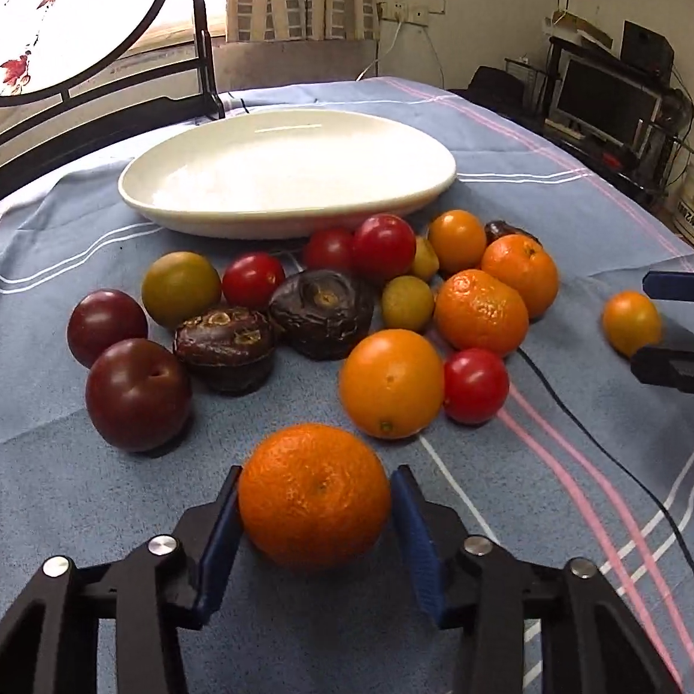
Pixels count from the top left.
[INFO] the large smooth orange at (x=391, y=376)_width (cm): 4
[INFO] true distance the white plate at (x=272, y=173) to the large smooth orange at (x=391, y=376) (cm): 23
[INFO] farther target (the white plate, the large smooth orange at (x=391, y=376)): white plate
